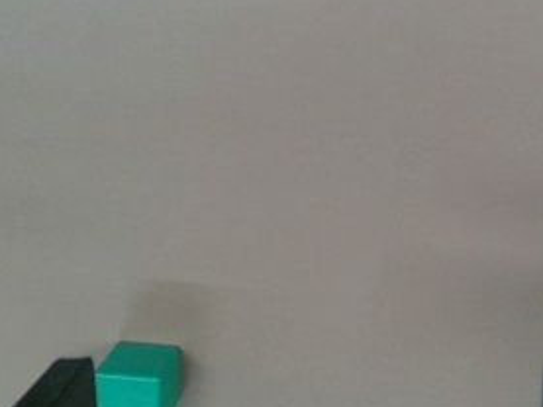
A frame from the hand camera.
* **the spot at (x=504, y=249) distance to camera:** 56.0 cm.
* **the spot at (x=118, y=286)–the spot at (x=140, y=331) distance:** 4.0 cm.
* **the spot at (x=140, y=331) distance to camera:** 62.8 cm.
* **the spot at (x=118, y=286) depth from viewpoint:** 61.9 cm.
